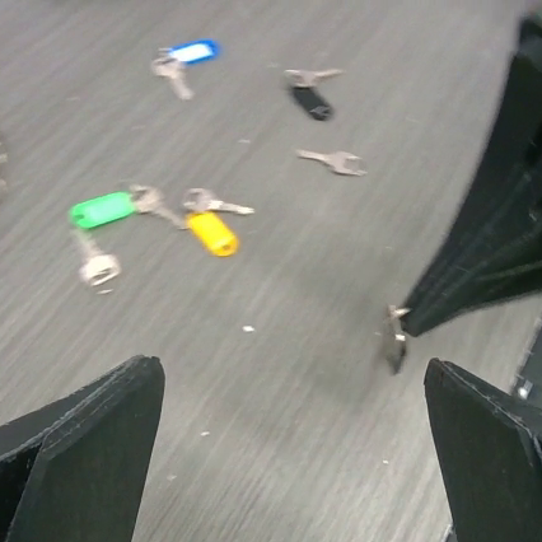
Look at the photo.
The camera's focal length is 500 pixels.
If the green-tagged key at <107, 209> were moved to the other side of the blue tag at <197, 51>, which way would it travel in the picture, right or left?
right
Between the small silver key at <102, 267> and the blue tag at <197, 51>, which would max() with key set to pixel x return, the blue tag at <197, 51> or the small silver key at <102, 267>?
the blue tag
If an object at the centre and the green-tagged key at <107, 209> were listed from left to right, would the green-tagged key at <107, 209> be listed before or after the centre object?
before
